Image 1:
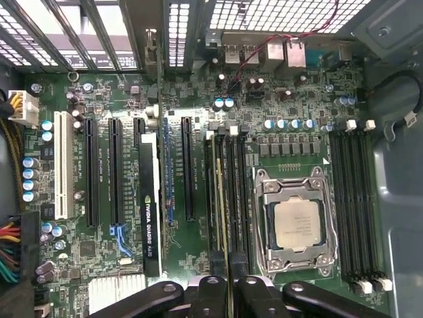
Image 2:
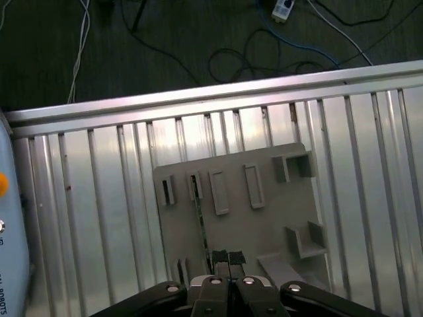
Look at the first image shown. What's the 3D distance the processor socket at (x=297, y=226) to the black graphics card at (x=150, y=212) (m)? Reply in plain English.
Estimated: 0.142 m.
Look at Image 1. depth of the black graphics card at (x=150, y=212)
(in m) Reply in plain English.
It's roughly 0.159 m from the lens.
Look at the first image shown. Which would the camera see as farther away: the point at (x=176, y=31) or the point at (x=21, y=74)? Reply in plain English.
The point at (x=21, y=74) lies farther out.
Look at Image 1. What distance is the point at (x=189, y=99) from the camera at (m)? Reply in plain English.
I'd say 0.239 m.
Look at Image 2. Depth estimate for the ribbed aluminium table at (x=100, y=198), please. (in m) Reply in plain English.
That's 0.352 m.
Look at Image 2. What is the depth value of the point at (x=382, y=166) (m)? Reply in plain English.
Maybe 0.367 m.
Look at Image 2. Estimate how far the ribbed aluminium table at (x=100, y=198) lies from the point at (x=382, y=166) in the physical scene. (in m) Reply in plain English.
~0.396 m
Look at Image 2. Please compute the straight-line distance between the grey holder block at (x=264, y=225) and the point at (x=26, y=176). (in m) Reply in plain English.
Looks like 0.325 m.
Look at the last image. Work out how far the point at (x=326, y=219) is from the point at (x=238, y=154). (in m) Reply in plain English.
0.152 m
